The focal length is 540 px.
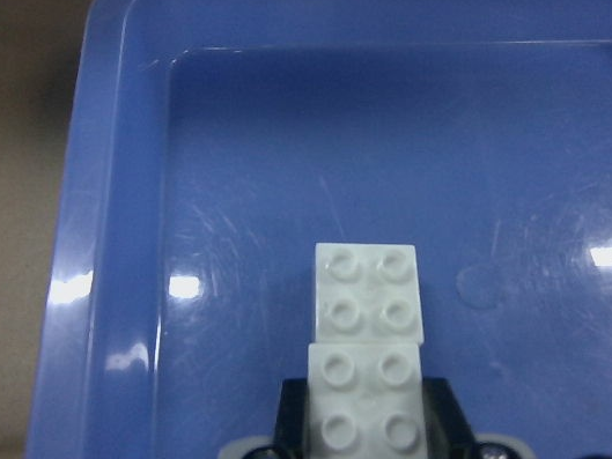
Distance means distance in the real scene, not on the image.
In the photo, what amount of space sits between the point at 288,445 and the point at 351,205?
10.0 centimetres

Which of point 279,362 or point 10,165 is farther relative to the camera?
point 10,165

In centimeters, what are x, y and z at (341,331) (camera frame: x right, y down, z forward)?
(1.1, 3.0, 15.9)

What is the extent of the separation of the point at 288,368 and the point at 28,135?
5.36 inches

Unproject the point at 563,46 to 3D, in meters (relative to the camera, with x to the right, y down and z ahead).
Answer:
(0.119, -0.084, 0.243)

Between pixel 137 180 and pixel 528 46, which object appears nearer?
pixel 137 180

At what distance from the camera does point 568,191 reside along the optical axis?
0.207 metres

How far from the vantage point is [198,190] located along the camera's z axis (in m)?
0.202

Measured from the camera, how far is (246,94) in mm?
224

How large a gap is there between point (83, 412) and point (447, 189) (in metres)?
0.144

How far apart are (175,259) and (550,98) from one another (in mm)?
170

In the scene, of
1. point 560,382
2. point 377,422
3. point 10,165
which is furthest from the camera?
point 10,165

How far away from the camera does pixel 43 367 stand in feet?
0.468

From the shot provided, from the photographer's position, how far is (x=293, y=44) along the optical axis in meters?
0.235

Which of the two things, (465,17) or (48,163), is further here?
(465,17)

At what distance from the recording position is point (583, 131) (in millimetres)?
221

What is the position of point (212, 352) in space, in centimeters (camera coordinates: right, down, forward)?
(-3.0, 3.9, 17.5)

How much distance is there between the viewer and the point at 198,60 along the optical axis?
0.758 ft

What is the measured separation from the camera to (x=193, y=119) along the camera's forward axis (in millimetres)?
217

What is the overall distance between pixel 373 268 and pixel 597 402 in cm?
8.5

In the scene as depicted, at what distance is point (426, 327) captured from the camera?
7.13 inches

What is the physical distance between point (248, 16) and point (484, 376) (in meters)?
0.168

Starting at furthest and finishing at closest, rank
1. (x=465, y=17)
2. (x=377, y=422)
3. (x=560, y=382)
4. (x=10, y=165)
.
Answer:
(x=465, y=17)
(x=10, y=165)
(x=560, y=382)
(x=377, y=422)
